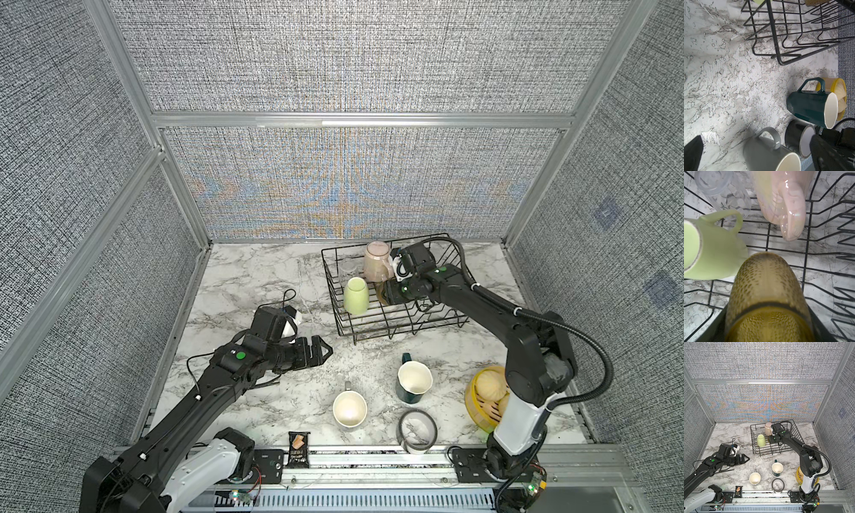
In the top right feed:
Question: would 6.3 centimeters of forward travel leave the gripper short of the dark teal mug near x=809, y=106
A) Yes B) No
Answer: A

Question: would 3 centimeters of forward travel leave the gripper short of the grey mug near x=763, y=152
A) Yes B) No
Answer: A

Question: Relative to my gripper, is the grey mug near x=763, y=152 on the left or the right?
A) right B) left
Answer: A

Question: The dark teal mug near x=809, y=106, left or right of the fingertips, and how much?
A) 13.6 centimeters left B) 13.6 centimeters right
Answer: B

